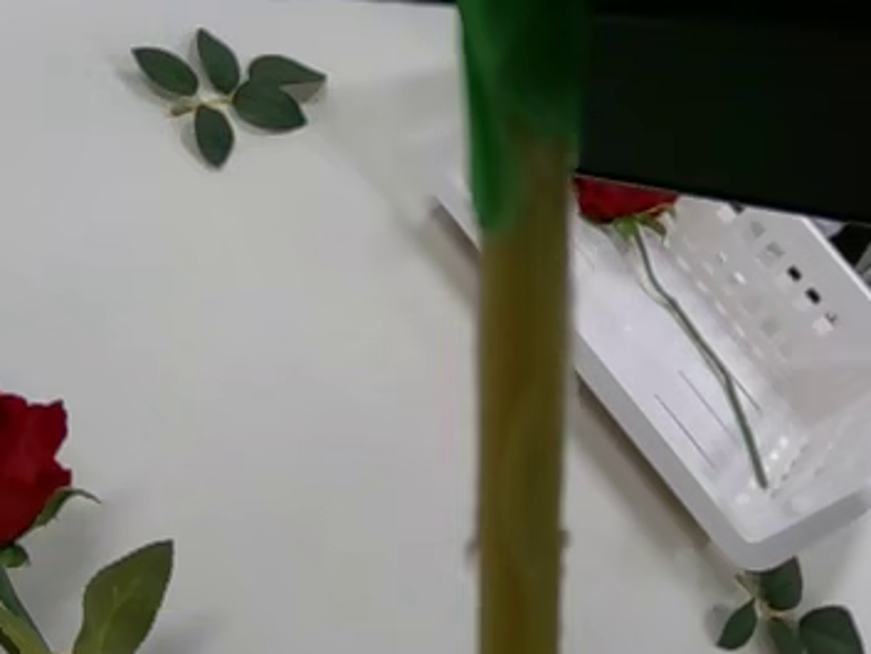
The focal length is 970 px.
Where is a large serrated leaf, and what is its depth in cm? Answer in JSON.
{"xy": [117, 613], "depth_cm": 34.9}
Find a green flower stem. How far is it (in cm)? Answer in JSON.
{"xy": [1, 583], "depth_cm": 34.9}
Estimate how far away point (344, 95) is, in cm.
71.9
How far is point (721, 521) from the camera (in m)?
0.627
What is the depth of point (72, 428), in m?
0.442
